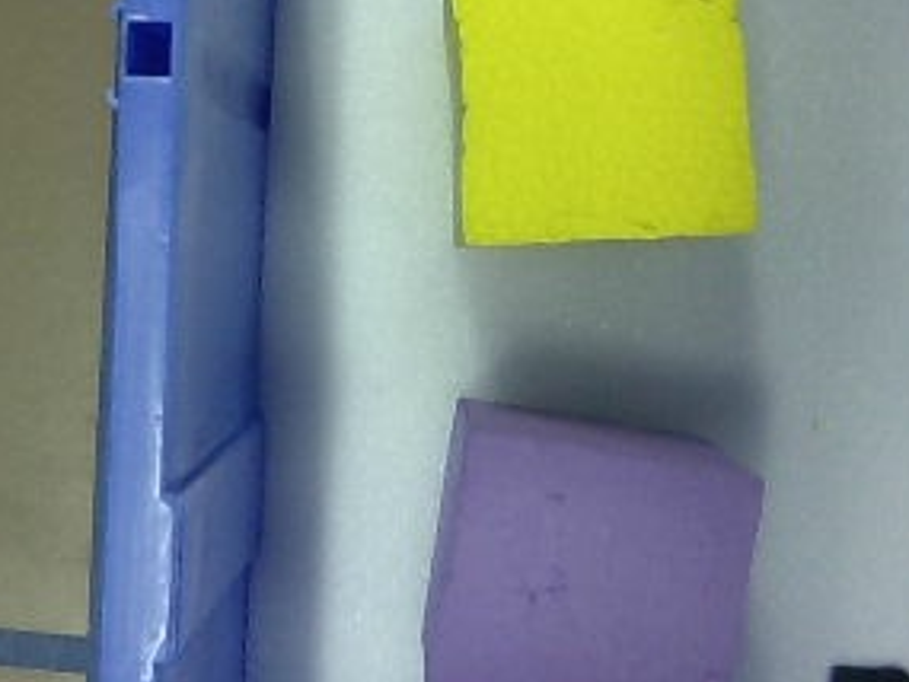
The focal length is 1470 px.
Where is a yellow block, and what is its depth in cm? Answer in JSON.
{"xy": [607, 94], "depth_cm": 29.4}
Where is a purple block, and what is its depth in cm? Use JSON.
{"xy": [591, 587], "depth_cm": 29.1}
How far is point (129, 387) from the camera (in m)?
0.260
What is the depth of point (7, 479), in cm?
40.2
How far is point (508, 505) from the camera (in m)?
0.294
